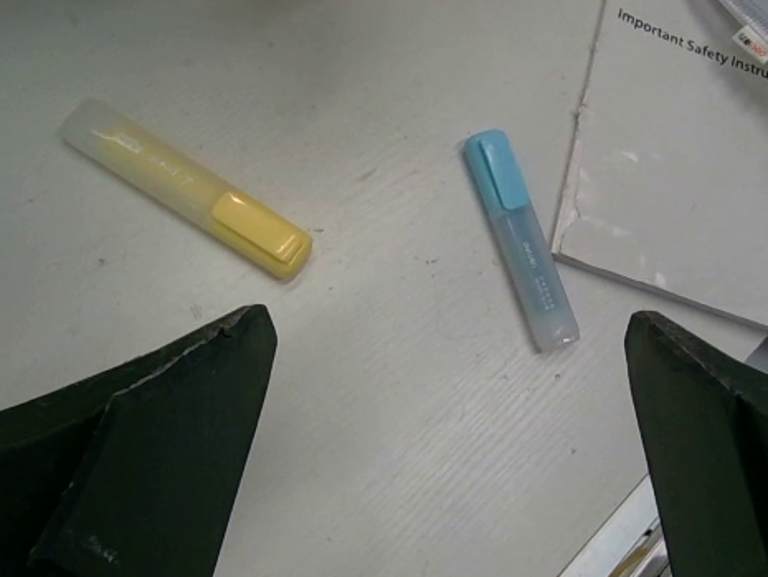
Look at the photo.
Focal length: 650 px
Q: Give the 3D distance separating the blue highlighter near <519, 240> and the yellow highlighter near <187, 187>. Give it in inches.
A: 6.2 inches
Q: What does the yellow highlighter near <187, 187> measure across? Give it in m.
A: 0.025 metres
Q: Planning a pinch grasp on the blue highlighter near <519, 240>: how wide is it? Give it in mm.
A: 25 millimetres
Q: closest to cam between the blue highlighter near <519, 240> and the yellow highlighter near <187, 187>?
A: the yellow highlighter
